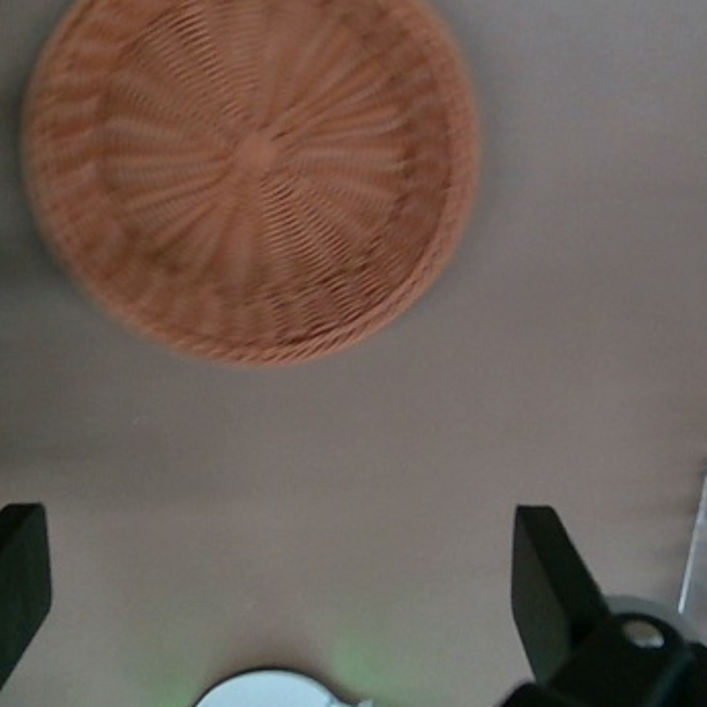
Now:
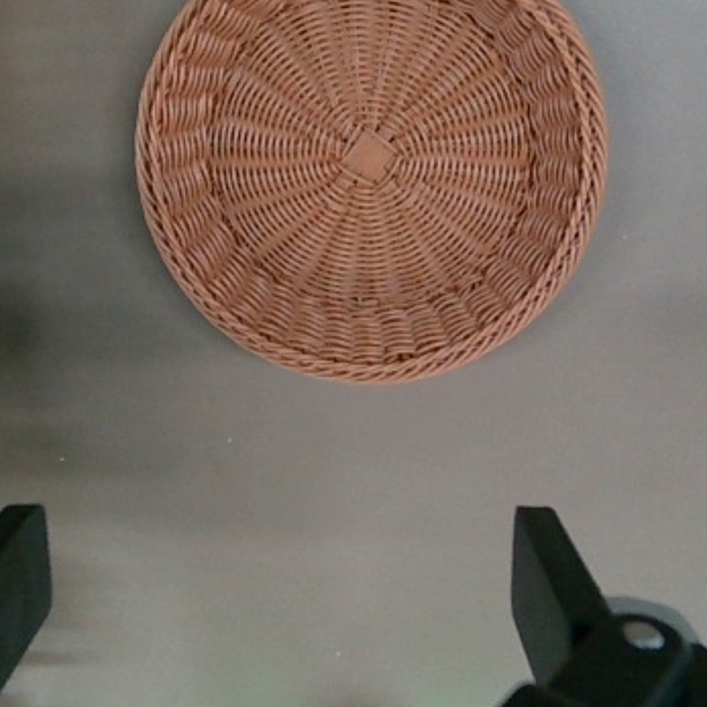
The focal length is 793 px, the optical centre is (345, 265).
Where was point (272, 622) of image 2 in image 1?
[187, 582]
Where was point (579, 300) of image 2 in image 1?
[457, 276]
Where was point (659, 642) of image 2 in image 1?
on the gripper
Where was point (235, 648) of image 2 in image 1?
[153, 609]
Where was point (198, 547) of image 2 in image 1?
[112, 520]
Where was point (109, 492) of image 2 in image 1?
[20, 477]
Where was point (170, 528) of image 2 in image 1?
[83, 506]
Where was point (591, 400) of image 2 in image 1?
[471, 364]
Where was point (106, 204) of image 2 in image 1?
out of view
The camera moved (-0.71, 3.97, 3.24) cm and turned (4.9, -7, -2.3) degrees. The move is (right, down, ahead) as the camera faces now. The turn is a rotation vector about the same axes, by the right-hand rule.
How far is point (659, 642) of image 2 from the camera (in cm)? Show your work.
Same point in image 1: it moves with the camera, so can't triangulate
Depth ≈ 10.2 cm
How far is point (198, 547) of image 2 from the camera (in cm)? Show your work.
Same point in image 1: (112, 520)
Lens distortion: small
With the camera's turn undone = (112, 520) rotated by (-4.9, 7, 2.3) degrees = (197, 581)
Shift in y = 581 - 547 = 34 px
Pixels from centre = 581 - 265 = 316 px
Depth = (focal length · move down - pixels from centre · move ahead) / shift = (793 · 3.97 - 316 · 3.24) / 34 = (3148.21 - 1023.84) / 34 = 2124.37 / 34 = 62.5 cm
